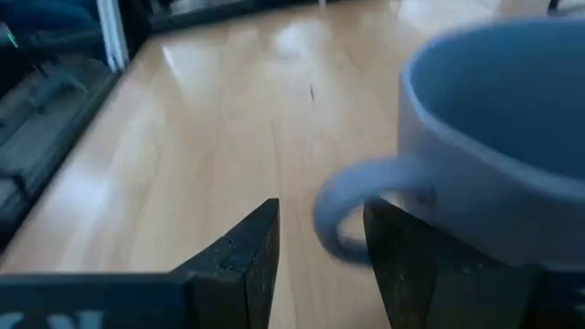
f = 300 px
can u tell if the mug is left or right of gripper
Right, I think.
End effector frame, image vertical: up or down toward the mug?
Move up in the image.
